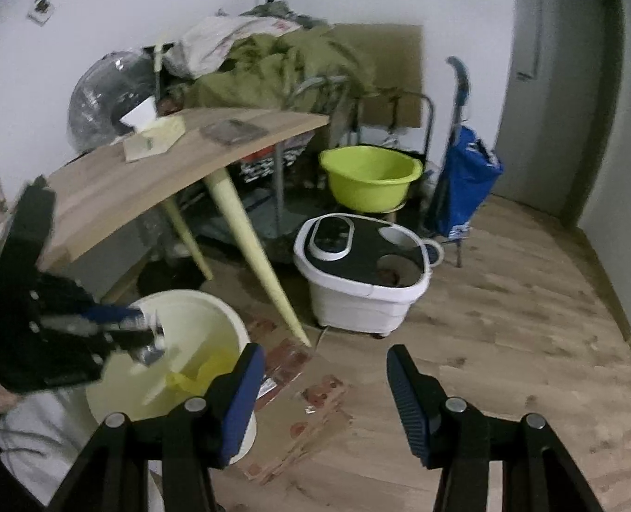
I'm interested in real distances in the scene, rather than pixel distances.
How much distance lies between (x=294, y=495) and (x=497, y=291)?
1199 mm

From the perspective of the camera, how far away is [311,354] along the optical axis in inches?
22.81

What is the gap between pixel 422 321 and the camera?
1.037 m

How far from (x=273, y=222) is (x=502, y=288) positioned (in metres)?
1.146

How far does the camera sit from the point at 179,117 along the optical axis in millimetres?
491

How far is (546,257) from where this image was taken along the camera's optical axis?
1.368 metres

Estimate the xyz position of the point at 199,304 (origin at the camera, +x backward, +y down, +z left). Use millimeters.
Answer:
(-373, 66, 163)

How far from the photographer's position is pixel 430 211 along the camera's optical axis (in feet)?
3.939

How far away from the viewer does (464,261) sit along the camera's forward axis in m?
1.324

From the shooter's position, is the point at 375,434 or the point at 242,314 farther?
the point at 242,314

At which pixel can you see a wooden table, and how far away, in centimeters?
(142, 178), 36.5 centimeters

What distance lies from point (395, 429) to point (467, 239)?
1152 millimetres

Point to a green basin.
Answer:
(370,175)

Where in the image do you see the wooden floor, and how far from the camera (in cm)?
(505, 336), 95.8 cm

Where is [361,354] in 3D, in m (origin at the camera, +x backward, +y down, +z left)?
(-0.932, 0.339, -0.156)

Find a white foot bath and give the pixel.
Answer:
(361, 271)

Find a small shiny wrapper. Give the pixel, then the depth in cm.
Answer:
(148, 352), 21.2 cm

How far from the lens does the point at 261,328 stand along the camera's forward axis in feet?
2.063

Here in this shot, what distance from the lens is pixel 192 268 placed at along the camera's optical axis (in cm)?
123.3

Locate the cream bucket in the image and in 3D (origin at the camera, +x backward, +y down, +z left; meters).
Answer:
(226,322), at (-0.355, 0.086, 0.118)

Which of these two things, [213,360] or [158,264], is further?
[158,264]

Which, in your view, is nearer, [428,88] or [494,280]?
[494,280]

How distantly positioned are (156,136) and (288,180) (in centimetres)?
129.6
